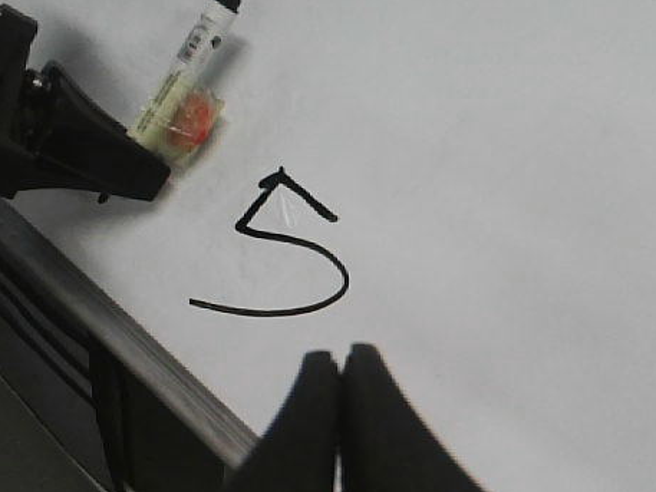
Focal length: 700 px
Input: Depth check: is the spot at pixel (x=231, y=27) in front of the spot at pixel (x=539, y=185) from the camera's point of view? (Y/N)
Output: N.
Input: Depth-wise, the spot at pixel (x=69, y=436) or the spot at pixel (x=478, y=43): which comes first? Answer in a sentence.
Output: The spot at pixel (x=478, y=43) is closer.
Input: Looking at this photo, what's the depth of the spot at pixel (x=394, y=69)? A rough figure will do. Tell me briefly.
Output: 34 cm from the camera.
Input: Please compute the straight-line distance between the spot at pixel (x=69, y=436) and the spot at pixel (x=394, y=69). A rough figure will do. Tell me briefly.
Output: Just about 54 cm.
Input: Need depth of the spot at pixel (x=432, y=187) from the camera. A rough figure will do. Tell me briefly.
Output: Estimated at 32 cm.
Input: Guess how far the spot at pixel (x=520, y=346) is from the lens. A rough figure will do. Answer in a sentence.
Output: I'd estimate 30 cm.
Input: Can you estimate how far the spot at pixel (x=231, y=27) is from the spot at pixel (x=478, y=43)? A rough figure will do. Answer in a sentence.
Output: It's about 14 cm.
